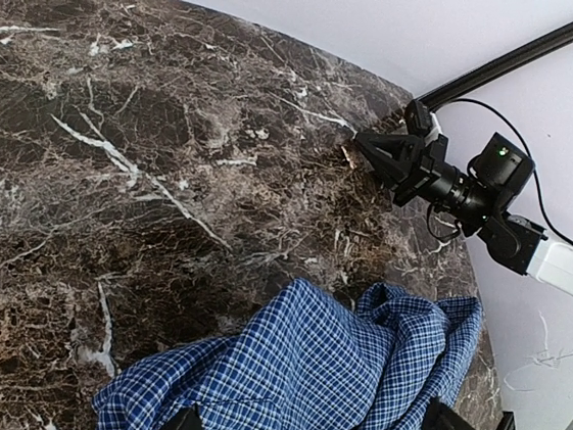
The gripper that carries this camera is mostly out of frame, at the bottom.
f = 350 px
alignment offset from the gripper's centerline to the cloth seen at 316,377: right 0.01 metres; down 0.08 metres
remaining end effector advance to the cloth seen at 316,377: 0.10 metres
